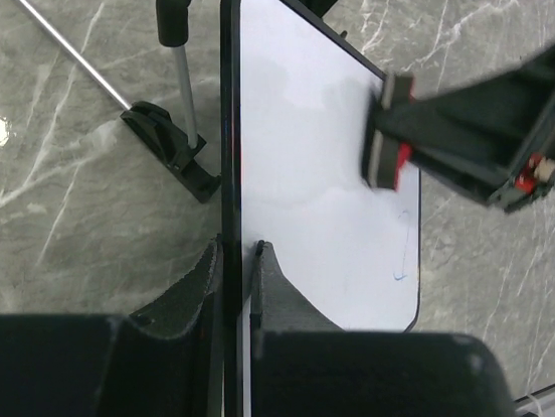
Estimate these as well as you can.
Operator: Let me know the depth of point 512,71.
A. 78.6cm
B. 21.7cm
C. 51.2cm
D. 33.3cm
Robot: B. 21.7cm
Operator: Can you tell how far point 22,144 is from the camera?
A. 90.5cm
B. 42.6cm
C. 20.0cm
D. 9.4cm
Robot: C. 20.0cm
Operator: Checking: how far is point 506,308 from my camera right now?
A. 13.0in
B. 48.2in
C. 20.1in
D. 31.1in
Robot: C. 20.1in
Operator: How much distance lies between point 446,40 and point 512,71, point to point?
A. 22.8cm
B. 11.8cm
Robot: A. 22.8cm
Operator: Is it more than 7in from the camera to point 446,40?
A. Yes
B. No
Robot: A. Yes
